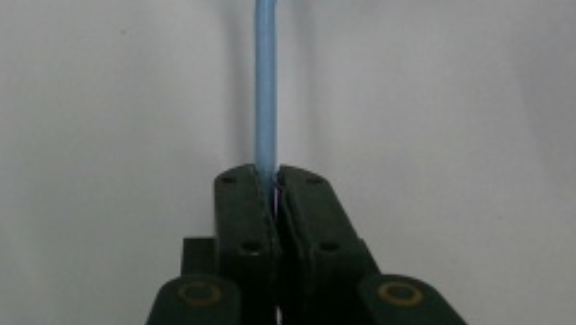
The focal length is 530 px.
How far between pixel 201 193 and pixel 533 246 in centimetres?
8.1

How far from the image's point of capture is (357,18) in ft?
0.431

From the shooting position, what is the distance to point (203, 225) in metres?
0.124

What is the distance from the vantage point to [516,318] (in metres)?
0.133

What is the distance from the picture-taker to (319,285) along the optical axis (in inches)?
2.82

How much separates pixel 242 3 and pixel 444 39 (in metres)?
0.050

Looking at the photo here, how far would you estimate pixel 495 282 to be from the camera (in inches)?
5.22

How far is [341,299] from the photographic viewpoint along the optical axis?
7.2 cm

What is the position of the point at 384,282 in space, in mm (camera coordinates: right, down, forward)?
(13, 16, 71)

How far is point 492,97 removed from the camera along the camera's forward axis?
0.442ft

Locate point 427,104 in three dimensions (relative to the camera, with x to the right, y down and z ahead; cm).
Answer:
(3.3, -1.4, 13.3)

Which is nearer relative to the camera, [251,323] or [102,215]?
[251,323]

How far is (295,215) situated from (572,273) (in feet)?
0.284

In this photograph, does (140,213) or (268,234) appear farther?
(140,213)

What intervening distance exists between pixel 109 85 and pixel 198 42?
0.94 inches

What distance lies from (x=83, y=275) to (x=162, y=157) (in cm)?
3.4

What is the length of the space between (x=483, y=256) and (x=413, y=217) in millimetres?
19

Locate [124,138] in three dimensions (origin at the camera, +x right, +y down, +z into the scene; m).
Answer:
(-0.039, -0.006, 0.122)

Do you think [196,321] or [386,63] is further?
[386,63]

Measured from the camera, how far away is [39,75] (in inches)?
4.73

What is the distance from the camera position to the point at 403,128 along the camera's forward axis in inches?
5.18
